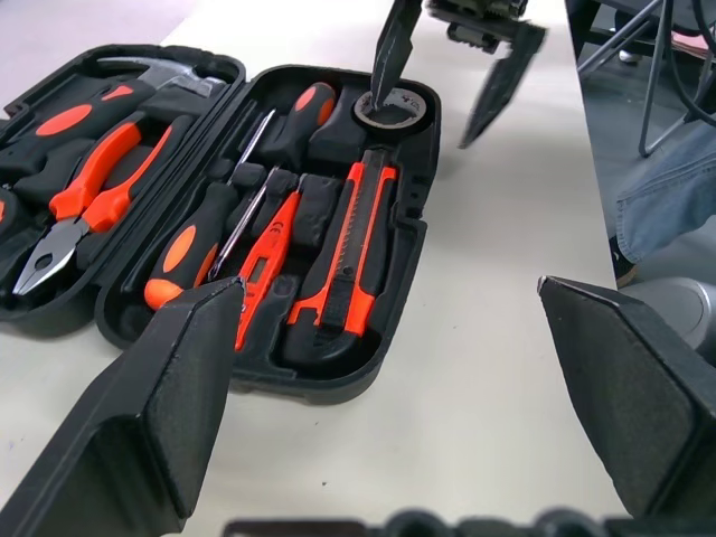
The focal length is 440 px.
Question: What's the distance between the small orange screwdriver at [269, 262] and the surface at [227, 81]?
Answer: 18.7 centimeters.

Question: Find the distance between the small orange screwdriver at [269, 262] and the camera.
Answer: 22.9 centimeters.

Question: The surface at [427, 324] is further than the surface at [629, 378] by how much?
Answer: 16.0 centimeters.

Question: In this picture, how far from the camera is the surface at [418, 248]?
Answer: 22.9 centimeters.

